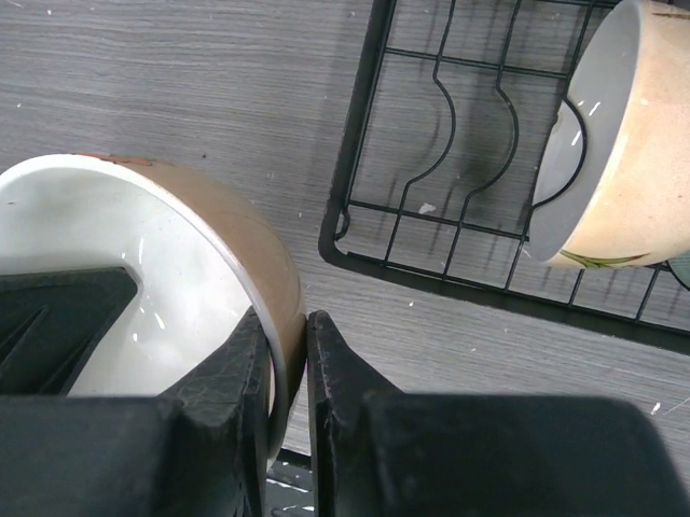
### what depth is the point at (554, 199) at
Answer in centimetres. Tell me briefly.
Looks like 26.9 centimeters.

### the point at (411, 57) or the point at (51, 271) nearer to camera
Answer in a sentence.
The closer one is the point at (51, 271).

### distance from camera to the point at (196, 275) (centimetres)? Answer in a sentence.
The camera is 16.3 centimeters from the point at (196, 275).

### The point at (138, 101) — depth (centimetres)? Tell me briefly.
Looks like 32.2 centimeters.

### Tell me by how much the point at (516, 107) is farther from the camera than the point at (140, 349). Answer in centimetres. Tell me briefly.
By about 11.9 centimeters.

### distance from the point at (138, 101) to the point at (51, 271) (centimetres)? Tell me briefly.
Just about 21.4 centimeters.

